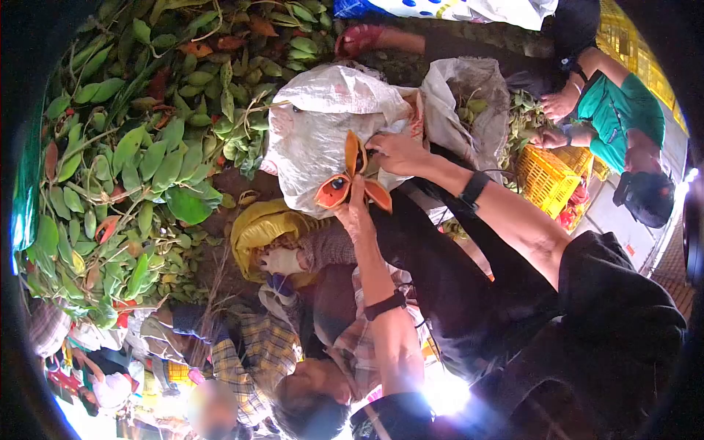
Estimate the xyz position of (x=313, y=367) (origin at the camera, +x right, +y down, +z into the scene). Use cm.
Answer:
(-10.9, 33.1, 46.8)

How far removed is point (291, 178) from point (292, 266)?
0.963 feet

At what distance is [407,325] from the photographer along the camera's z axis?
0.337 metres

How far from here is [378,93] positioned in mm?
352

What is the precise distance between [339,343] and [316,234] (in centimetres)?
31.3

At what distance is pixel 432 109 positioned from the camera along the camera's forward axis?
38.1 cm

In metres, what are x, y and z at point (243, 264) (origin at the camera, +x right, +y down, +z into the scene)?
(-0.458, 0.136, 0.812)

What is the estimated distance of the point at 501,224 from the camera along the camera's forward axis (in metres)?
0.271

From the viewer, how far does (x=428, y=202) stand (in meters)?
0.613

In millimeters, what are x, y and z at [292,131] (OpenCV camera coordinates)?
(-141, -212, 435)

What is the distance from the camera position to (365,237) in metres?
0.377

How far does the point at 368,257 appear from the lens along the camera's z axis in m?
0.375

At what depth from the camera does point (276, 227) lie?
2.059ft

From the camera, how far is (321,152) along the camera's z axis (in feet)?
1.391

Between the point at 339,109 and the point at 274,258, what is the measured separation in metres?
0.485
